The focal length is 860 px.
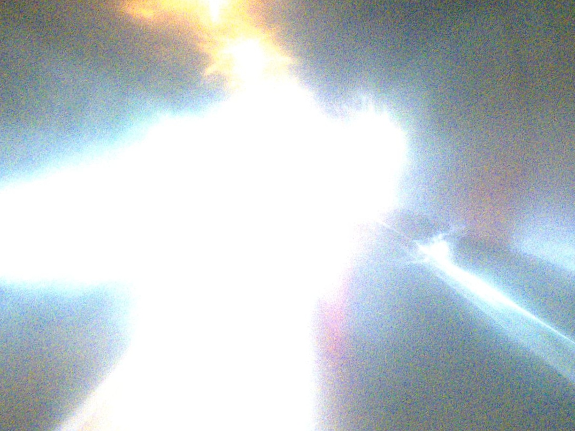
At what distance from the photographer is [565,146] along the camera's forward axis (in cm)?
1301

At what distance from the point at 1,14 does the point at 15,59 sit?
6.51 feet

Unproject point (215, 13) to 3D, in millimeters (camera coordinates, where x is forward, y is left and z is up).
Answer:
(19530, 1623, 4365)

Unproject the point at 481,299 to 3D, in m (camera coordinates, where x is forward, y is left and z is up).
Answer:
(10.60, -2.39, -0.99)

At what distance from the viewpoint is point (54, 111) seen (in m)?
22.1

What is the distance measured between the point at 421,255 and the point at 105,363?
10273mm

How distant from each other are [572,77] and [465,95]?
315 inches

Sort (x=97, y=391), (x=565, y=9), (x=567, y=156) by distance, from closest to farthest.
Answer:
(x=97, y=391)
(x=565, y=9)
(x=567, y=156)

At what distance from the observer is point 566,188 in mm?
12547

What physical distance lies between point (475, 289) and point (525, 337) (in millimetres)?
3103

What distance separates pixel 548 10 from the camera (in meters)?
12.5

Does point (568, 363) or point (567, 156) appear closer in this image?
point (568, 363)

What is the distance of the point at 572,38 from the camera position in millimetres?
12283

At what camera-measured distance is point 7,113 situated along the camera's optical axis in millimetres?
19077

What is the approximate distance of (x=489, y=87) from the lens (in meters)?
17.7

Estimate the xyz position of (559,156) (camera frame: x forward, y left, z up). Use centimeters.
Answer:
(1314, -420, 86)

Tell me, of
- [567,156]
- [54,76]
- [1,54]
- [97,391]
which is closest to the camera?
[97,391]

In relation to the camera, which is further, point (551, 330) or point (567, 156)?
point (567, 156)

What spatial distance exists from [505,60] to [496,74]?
0.92m

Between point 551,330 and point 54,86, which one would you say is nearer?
point 551,330

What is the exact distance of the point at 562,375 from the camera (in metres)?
6.66

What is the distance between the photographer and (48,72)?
21260 millimetres

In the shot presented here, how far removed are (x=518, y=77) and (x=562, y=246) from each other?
412 cm
